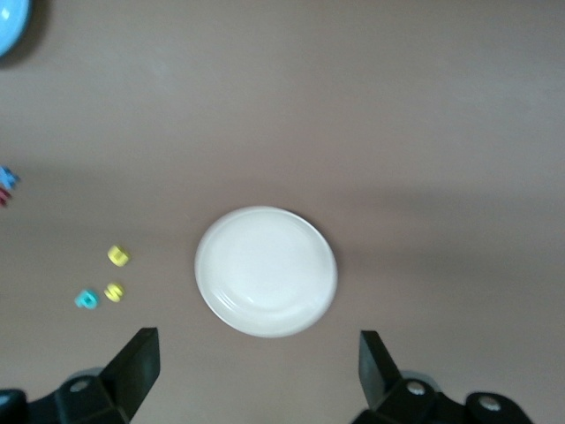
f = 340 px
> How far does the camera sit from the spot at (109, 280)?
Roughly 532 mm.
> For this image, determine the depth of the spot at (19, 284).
Roughly 542 mm.
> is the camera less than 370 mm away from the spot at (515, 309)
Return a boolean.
False
